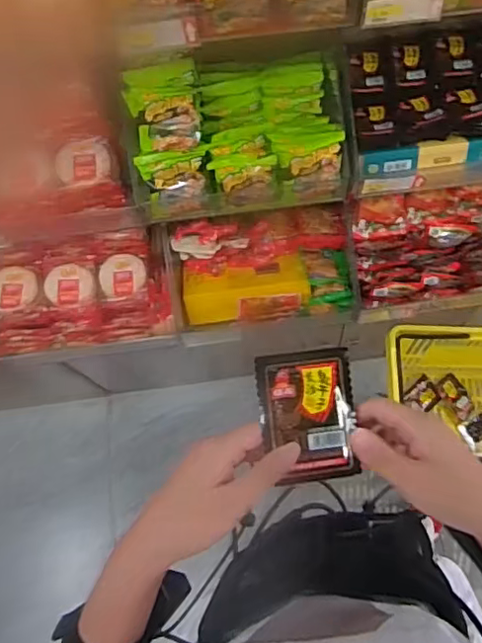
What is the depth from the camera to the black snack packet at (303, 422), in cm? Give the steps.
Opposite edges: (299, 351), (316, 480)
True span parallel to the image plane ~ 9.4 cm
Apparent span = sqrt((316 - 299)**2 + (480 - 351)**2) = 130 px
Focal length ~ 590 px
Depth = focal length * true span / apparent span = 590 * 9.4 / 130 = 42.7 cm
